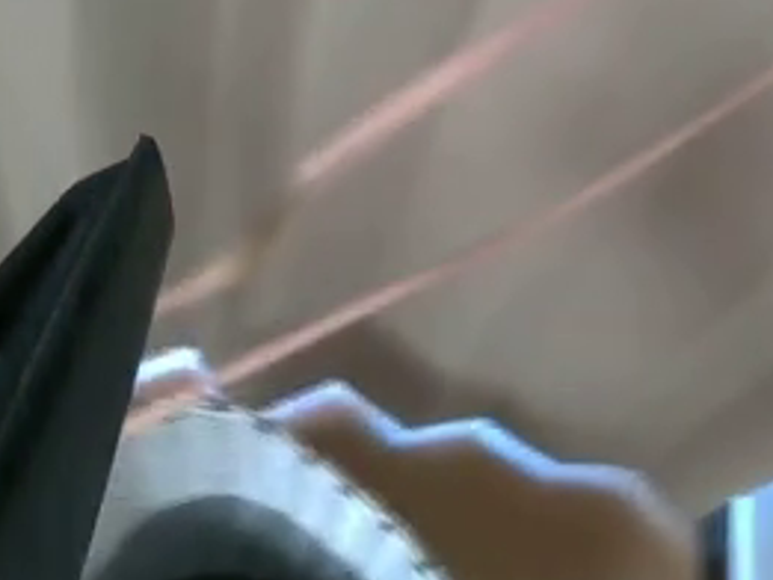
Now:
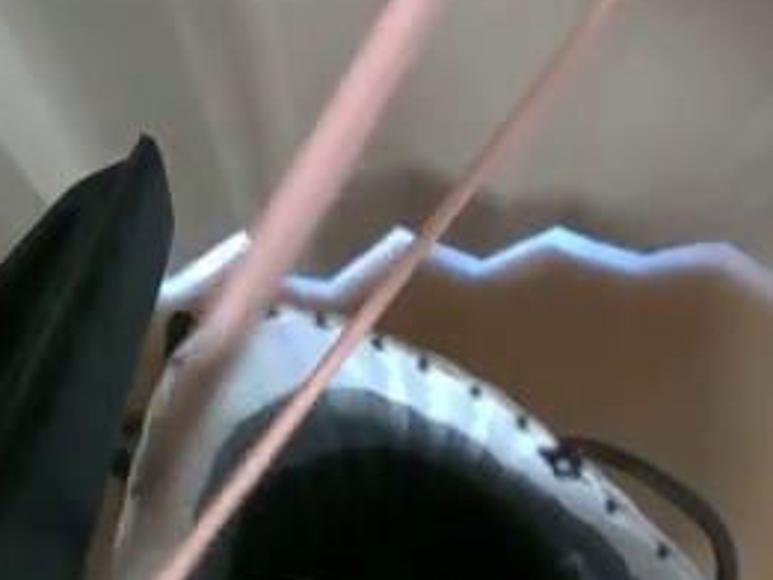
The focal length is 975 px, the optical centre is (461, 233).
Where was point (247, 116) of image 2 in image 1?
[239, 236]
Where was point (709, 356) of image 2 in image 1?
[596, 576]
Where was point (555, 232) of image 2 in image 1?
[481, 422]
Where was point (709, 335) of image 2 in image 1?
[600, 556]
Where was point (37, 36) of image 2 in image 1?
[88, 115]
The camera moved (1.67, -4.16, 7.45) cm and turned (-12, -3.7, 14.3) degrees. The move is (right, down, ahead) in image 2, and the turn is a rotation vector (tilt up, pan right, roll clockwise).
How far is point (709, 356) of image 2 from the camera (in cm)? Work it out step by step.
In image 1: (596, 576)
Lens distortion: small
Without the rotation = (596, 576) rotated by (12, 3.7, -14.3) degrees = (706, 315)
Disparity in y = 315 - 356 = -41 px
Pixels from centre = 315 - 233 = 82 px
Depth = (focal length * move down - pixels from centre * move ahead) / disparity = (975 * (-4.16) - 82 * 7.45) / (-41) = (-4056 - 610.9) / (-41) = -4666.9 / (-41) = 113.8 cm
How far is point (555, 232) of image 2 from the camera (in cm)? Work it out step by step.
In image 1: (481, 422)
Lens distortion: small
Without the rotation = (481, 422) rotated by (12, 3.7, -14.3) degrees = (563, 199)
Disparity in y = 199 - 232 = -33 px
Pixels from centre = 199 - 233 = -34 px
Depth = (focal length * move down - pixels from centre * move ahead) / disparity = (975 * (-4.16) - (-34) * 7.45) / (-33) = (-4056 - (-253.3)) / (-33) = -3802.7 / (-33) = 115.2 cm
